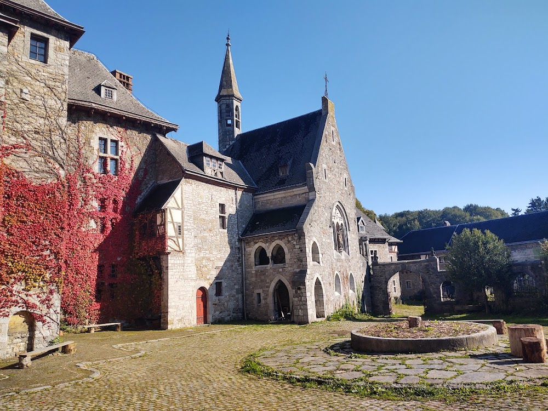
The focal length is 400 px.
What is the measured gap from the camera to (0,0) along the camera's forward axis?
1537cm

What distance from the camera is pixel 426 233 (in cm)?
5156

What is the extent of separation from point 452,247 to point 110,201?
22345 mm

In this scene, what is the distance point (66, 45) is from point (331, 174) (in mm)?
17348

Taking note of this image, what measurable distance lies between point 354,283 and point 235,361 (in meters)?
19.5

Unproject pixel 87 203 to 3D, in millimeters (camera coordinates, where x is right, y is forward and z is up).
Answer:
(-9109, 19828, 94)

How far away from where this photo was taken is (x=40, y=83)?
1565 cm

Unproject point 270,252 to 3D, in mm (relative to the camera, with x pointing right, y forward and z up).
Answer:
(-178, 23953, -2771)

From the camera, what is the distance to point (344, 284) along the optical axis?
2744 cm

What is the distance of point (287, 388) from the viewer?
7699 mm

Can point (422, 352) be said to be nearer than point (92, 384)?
No

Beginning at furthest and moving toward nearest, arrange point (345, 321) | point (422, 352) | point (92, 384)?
1. point (345, 321)
2. point (422, 352)
3. point (92, 384)

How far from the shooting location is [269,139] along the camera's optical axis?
3062 centimetres

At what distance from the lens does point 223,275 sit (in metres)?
23.4

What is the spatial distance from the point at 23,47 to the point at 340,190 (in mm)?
20220

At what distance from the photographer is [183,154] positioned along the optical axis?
23797 mm

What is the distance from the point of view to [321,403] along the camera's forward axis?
6.59m

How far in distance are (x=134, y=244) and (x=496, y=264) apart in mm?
22323

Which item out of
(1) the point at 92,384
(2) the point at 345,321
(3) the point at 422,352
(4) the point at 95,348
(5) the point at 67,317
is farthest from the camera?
(2) the point at 345,321

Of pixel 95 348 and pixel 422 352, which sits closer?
pixel 422 352

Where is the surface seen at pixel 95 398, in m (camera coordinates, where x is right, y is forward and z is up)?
(-3.25, 7.36, -3.50)

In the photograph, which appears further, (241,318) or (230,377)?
(241,318)

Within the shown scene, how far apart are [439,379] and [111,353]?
946 centimetres
